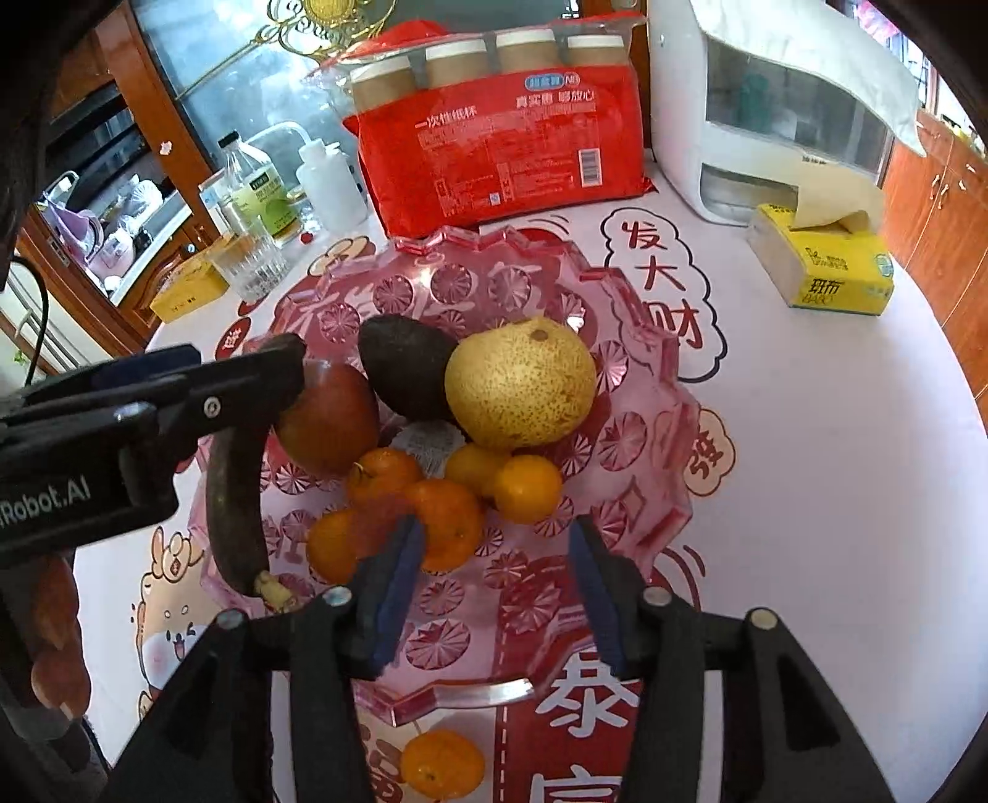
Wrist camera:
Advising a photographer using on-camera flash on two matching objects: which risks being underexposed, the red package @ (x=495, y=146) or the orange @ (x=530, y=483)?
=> the red package
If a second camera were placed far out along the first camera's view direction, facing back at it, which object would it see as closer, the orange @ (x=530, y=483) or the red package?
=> the red package
